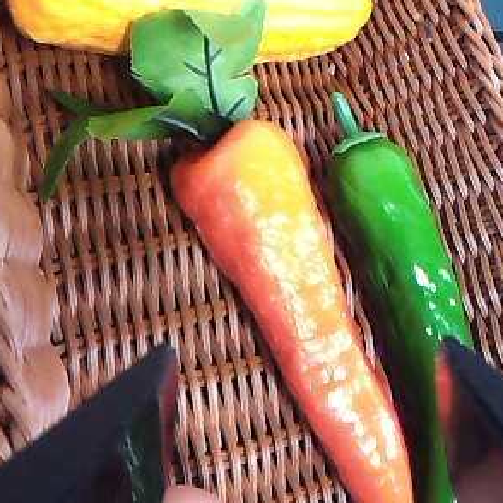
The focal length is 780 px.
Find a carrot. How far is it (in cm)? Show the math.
Location: (245, 190)
Edges: (218, 142), (408, 465)
Apparent size = sqrt((408 - 218)^2 + (465 - 142)^2) = 375 px
Actual size ≈ 12.1 cm
Depth = focal length * actual size / apparent size = 780 * 12.1 / 375 = 25.2 cm
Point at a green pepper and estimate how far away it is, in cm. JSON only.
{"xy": [382, 207], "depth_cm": 26.2}
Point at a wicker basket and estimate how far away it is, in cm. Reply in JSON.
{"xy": [62, 286], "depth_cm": 23.3}
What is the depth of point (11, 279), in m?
0.178
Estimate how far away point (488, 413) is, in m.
0.098
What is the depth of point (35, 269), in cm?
21.4
